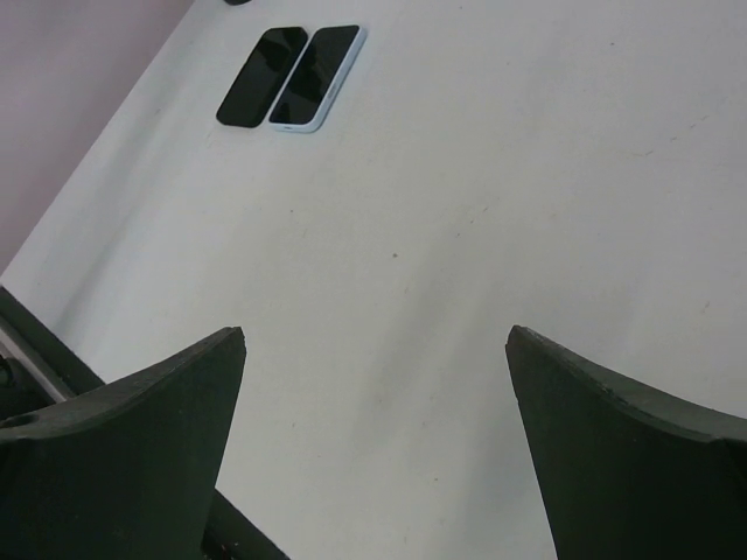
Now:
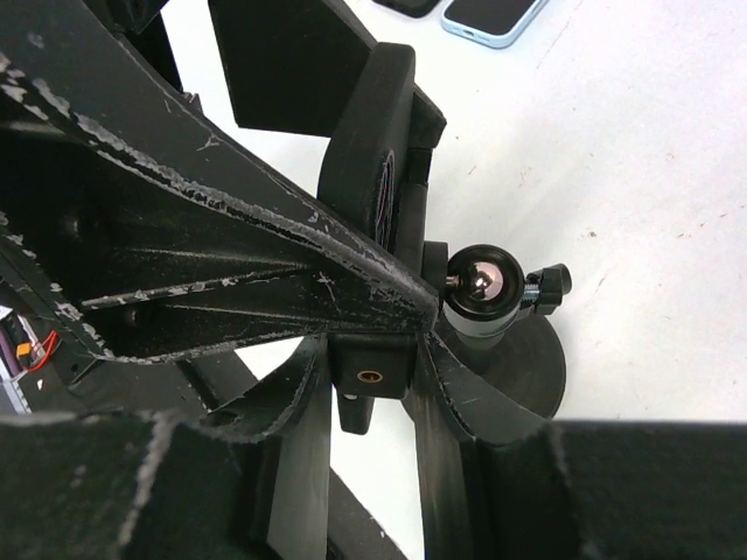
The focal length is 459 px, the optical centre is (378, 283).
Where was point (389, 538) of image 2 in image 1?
[282, 551]
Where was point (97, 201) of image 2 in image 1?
out of view
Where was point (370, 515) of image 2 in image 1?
[266, 536]
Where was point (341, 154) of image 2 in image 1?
moved
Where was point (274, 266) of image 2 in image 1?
out of view
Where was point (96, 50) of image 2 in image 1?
out of view
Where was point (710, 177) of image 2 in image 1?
[473, 182]
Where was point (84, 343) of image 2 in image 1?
moved
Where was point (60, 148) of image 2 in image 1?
out of view
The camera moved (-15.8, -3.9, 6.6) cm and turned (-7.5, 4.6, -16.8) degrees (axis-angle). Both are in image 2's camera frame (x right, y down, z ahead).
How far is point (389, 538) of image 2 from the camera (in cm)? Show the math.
Match in image 1: (282, 551)
Lens distortion: small
With the camera's turn undone = (282, 551) rotated by (7.5, -4.6, 16.8) degrees = (187, 440)
Parallax in x = 187 − 389 = -202 px
Pixels from centre = 187 − 378 = -191 px
Depth = (focal length × move right − pixels from centre × move ahead) ÷ parallax = (459 × (-15.8) − (-191) × 6.6) ÷ (-202) = (-7252.2 − (-1260.6)) ÷ (-202) = -5991.6 ÷ (-202) = 29.7 cm
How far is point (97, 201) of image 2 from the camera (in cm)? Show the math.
Match in image 1: out of view, so can't triangulate
Depth by eye ≈ 9.1 cm
